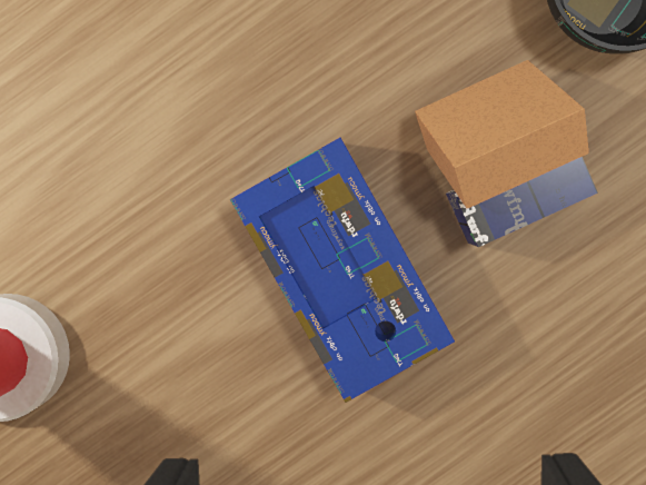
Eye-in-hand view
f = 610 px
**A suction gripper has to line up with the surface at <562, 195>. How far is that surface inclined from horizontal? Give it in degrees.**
~0°.

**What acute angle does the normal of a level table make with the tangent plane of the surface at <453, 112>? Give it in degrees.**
~39°.

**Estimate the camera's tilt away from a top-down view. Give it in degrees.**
~5°.

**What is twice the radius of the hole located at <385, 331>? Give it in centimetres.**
~1.4 cm.

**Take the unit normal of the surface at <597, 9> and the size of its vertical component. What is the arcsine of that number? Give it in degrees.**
~90°.

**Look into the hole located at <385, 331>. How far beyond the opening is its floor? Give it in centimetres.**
~2.2 cm.

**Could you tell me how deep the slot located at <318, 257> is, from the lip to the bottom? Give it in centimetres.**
~0.6 cm.

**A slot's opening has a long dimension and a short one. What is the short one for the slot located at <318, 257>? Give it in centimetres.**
~4.3 cm.

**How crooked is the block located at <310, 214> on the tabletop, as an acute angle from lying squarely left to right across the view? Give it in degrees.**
~60°.

